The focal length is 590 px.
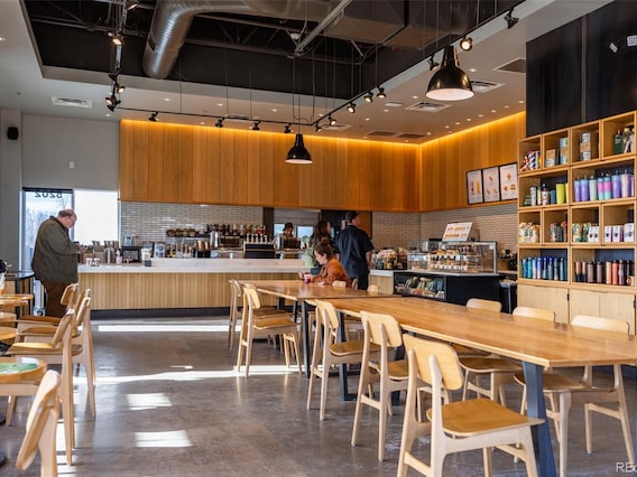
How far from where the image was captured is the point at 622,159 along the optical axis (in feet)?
18.5

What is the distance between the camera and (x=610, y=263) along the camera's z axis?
589cm

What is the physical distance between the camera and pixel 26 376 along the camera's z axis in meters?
2.52

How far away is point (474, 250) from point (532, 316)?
5.27 meters

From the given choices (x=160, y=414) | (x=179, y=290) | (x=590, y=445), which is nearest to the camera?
(x=590, y=445)

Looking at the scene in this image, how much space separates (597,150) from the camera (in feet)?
20.1

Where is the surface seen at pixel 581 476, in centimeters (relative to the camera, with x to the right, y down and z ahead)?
(142, 129, 315)

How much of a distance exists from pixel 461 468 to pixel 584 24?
505cm

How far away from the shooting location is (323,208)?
41.5 ft

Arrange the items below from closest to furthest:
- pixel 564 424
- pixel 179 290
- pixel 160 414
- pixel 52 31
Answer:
pixel 564 424 → pixel 160 414 → pixel 52 31 → pixel 179 290

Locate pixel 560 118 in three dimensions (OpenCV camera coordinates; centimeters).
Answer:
(269, -134, 650)

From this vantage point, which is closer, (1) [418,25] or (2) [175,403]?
(2) [175,403]

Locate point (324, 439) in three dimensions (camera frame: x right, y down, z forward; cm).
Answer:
(4, 129, 378)

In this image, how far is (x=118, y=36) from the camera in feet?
20.9

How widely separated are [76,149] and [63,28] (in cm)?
295

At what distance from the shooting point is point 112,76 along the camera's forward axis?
7.46 metres

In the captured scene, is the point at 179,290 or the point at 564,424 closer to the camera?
the point at 564,424

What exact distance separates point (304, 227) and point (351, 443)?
9.51 metres

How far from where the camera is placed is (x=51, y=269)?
23.3 feet

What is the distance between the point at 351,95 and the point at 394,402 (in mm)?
6948

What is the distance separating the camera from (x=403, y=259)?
1054 centimetres

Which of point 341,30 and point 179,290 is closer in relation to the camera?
point 341,30

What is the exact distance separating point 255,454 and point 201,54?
7.59 m
